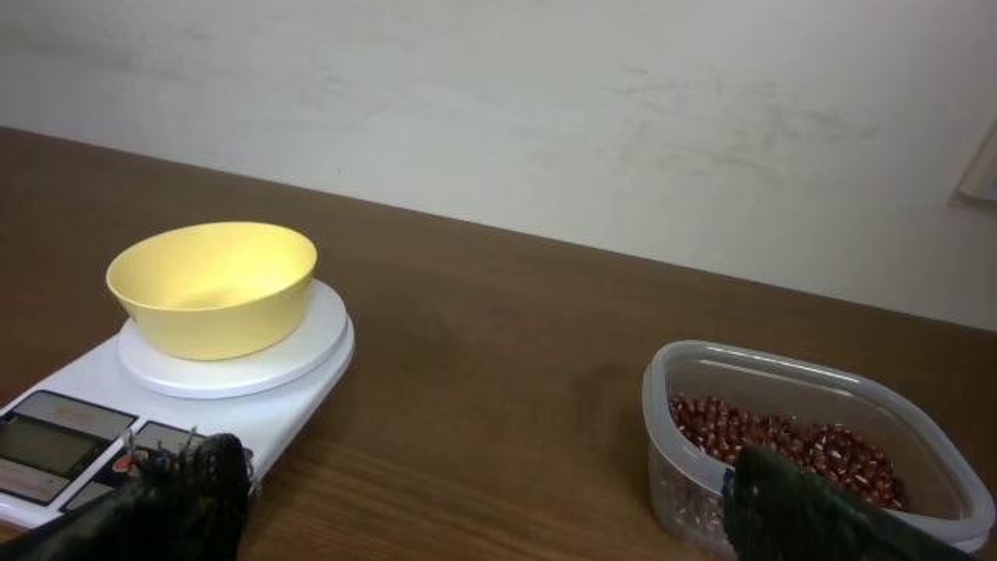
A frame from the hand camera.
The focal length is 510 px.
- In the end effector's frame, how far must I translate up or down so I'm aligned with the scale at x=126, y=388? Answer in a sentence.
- The TCP, moving up or down in gripper coordinates to center on the scale at x=126, y=388, needs to go 11.3 cm down.
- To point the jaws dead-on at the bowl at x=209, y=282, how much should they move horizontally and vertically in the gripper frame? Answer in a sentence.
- The in-plane displacement from the gripper axis to the bowl at x=209, y=282 amounts to 21.0 cm left and 8.4 cm down.
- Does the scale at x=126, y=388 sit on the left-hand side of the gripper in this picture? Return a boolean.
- True
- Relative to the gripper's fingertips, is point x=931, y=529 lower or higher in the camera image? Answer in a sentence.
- In the camera image, point x=931, y=529 appears lower than the gripper's fingertips.
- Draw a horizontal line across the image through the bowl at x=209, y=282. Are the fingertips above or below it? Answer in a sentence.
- The fingertips appear below the bowl at x=209, y=282 in the image.
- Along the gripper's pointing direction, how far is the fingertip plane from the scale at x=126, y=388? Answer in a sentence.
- The remaining forward travel before the fingers are even with the scale at x=126, y=388 is 17.2 cm.
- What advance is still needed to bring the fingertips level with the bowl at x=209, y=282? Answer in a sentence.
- In the gripper's forward direction, the gap from the tips to the bowl at x=209, y=282 measures 26.1 cm.
